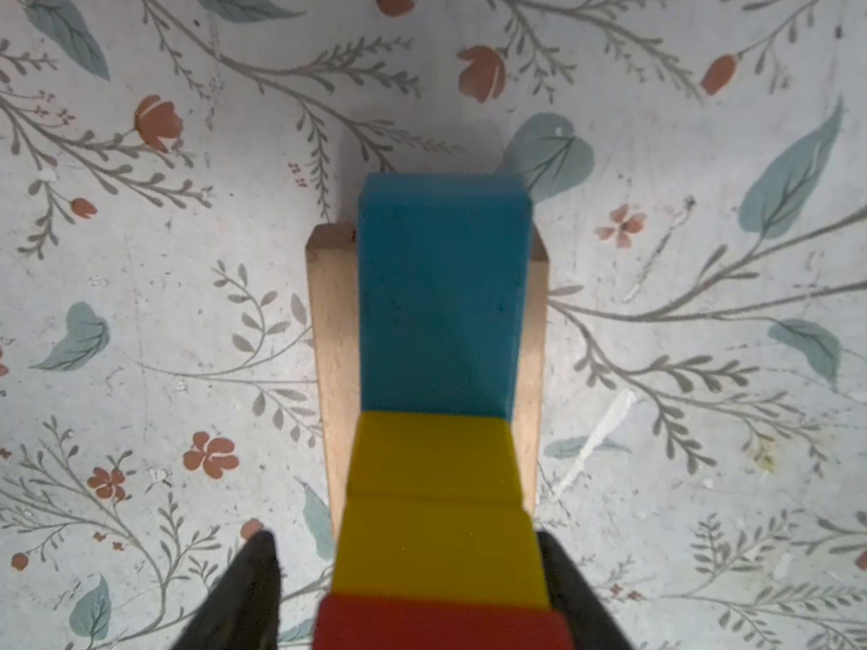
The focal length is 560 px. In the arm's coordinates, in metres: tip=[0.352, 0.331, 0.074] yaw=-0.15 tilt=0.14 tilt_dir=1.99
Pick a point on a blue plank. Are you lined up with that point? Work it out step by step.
Blue plank: at (445, 230)
Going straight down, the gripper lands at: (414, 357)
Error right in the picture ~ 0.008 m
Error up in the picture ~ 0.051 m
Picture right, in the arm's axes = (cos(yaw), sin(yaw)) = (cos(-0.15), sin(-0.15)) = (0.989, -0.149)
Picture up, in the arm's axes = (-sin(yaw), cos(yaw)) = (0.149, 0.989)
Move = error right * picture right + error up * picture up = 0.008 * (0.989, -0.149) + 0.051 * (0.149, 0.989) = (0.016, 0.049) m
New position = tip + move = (0.352, 0.331) + (0.016, 0.049) = (0.368, 0.380) m
Distance to move = sqrt(0.016**2 + 0.049**2) = 0.052 m
Lined up (within 0.02 m)? 0.052 >= 0.02, so no
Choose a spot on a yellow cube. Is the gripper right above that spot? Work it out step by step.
Yellow cube: at (417, 548)
Going straight down, the gripper lands at: (414, 357)
Error right in the picture ~ 0.005 m
Error up in the picture ~ 0.016 m (measured in the arm's xy plane; from this camera angle, the point appears below the landing spot)
Picture right, in the arm's axes = (cos(yaw), sin(yaw)) = (cos(-0.15), sin(-0.15)) = (0.989, -0.149)
Picture up, in the arm's axes = (-sin(yaw), cos(yaw)) = (0.149, 0.989)
Move = error right * picture right + error up * picture up = 0.005 * (0.989, -0.149) + 0.016 * (0.149, 0.989) = (0.007, 0.015) m
New position = tip + move = (0.352, 0.331) + (0.007, 0.015) = (0.359, 0.346) m
Distance to move = sqrt(0.007**2 + 0.015**2) = 0.017 m
Lined up (within 0.02 m)? 0.017 < 0.02, so yes
